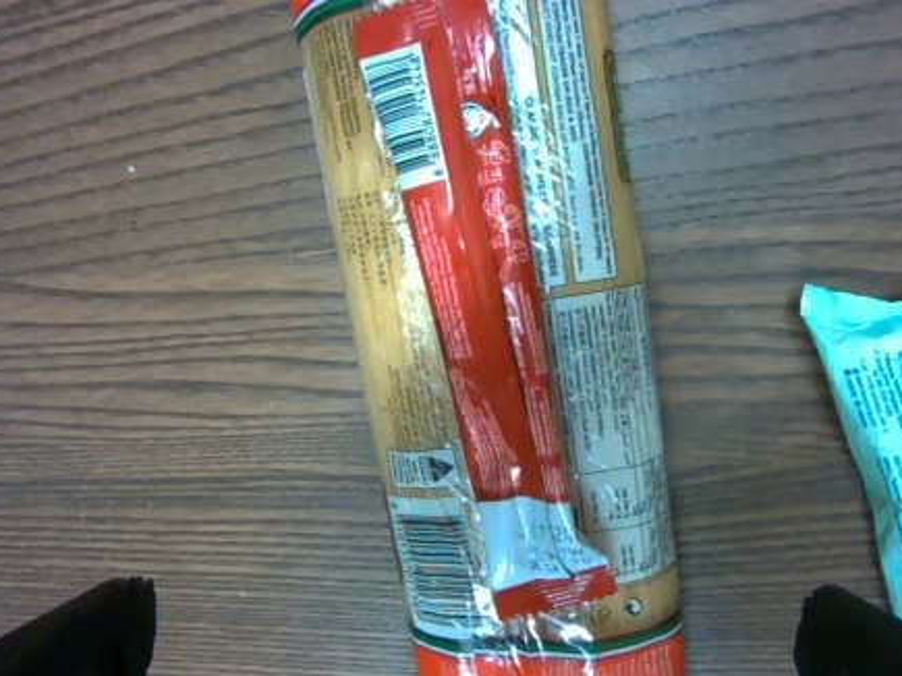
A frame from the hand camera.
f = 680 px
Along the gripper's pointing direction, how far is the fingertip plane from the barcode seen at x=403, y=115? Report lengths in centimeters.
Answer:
Still 10.1 centimeters.
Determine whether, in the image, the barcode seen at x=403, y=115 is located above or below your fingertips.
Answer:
The barcode seen at x=403, y=115 appears above the fingertips in the image.
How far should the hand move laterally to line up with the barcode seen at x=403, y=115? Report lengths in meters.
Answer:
0.019 meters left, approximately.
